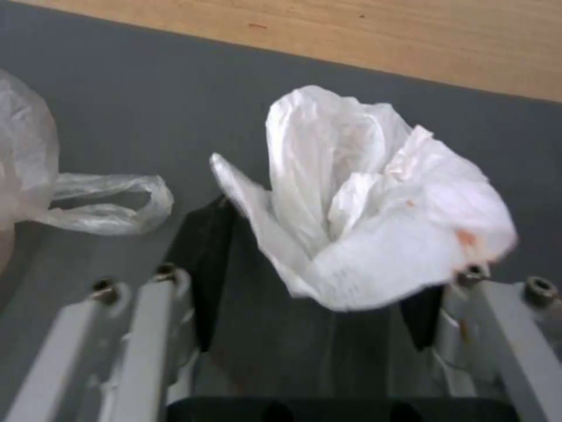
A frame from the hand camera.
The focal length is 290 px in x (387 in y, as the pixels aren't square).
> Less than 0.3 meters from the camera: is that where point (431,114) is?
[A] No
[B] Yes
[B] Yes
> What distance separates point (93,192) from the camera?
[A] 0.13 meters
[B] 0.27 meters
[A] 0.13 meters
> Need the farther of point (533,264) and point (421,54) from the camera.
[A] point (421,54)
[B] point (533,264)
[A] point (421,54)
